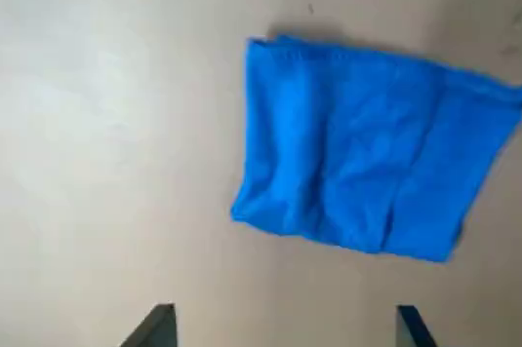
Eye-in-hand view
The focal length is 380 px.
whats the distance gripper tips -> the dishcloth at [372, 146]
Around 13.7 centimetres
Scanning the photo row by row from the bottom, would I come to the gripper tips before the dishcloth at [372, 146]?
Yes
